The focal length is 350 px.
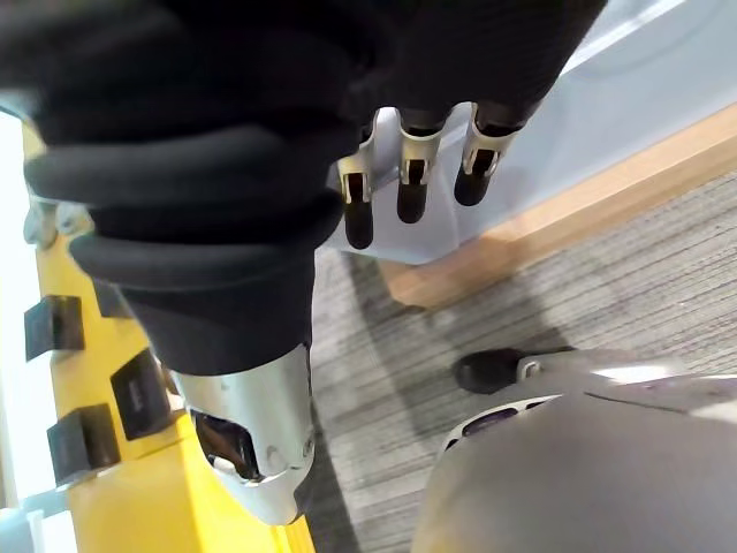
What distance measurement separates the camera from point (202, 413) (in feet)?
0.28

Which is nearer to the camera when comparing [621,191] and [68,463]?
[621,191]

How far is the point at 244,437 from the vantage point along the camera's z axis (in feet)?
0.30

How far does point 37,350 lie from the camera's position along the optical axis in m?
0.62

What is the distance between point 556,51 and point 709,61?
1.081 feet

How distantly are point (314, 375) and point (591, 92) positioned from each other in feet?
1.96

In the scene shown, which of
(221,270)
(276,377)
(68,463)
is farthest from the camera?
(68,463)

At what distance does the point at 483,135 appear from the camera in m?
0.12

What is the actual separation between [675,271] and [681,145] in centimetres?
21.0

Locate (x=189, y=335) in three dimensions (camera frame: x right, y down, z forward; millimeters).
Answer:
(-34, 9, 70)

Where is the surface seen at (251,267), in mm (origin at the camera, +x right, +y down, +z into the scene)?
(-19, -4, 61)

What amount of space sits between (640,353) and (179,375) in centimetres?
61.2

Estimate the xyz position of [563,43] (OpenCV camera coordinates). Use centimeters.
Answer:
(3.5, -4.2, 6.0)

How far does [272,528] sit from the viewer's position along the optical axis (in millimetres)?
453

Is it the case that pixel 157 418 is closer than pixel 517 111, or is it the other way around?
pixel 517 111

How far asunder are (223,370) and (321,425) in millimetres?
652

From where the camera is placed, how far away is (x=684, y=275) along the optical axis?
48.9cm

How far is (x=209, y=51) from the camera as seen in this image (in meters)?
0.04

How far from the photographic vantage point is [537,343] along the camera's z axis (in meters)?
0.55

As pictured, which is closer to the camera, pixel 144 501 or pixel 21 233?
pixel 144 501

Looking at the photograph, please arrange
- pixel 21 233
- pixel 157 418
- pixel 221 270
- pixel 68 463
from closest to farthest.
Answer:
pixel 221 270
pixel 157 418
pixel 68 463
pixel 21 233

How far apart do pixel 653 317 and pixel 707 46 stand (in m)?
0.37

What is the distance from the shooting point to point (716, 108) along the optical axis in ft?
1.12
